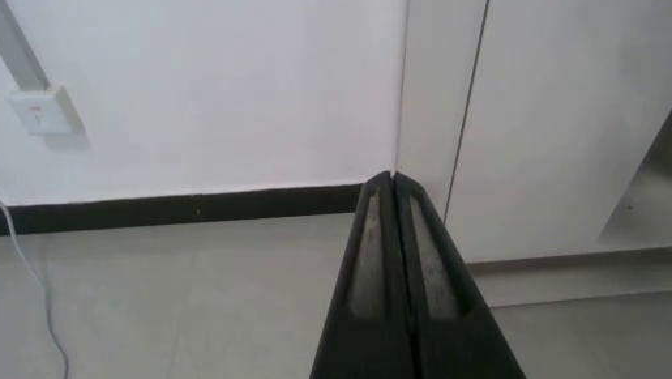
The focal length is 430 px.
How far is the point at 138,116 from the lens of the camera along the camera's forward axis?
0.670 metres

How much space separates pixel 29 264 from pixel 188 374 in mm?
354

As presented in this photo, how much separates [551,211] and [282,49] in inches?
17.02

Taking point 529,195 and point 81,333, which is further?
point 81,333

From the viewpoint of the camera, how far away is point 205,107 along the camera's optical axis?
2.201 feet

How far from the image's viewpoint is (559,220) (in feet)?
1.773

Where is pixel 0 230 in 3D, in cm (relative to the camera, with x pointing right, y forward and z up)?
(-58.7, 76.5, -7.3)

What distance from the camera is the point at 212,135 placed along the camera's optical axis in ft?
2.296

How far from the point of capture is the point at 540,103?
0.417 m

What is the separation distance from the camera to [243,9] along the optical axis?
0.590 meters

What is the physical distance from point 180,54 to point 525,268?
25.18 inches

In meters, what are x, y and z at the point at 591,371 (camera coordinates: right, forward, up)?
(0.383, 0.600, -0.272)

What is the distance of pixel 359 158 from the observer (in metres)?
0.752

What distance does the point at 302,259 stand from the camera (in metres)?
0.743

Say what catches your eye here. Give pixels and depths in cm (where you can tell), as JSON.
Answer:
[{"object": "white cabinet", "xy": [568, 96], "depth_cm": 41.5}, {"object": "grey floor", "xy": [176, 318], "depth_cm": 67.2}, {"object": "wall", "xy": [202, 71], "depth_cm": 63.5}, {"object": "cable", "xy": [20, 252]}, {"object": "black skirting strip", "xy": [137, 211], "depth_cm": 76.7}, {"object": "socket", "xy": [45, 113], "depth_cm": 62.9}]

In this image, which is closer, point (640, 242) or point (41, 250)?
point (640, 242)

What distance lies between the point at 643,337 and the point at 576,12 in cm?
55.5

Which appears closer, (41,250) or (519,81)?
(519,81)
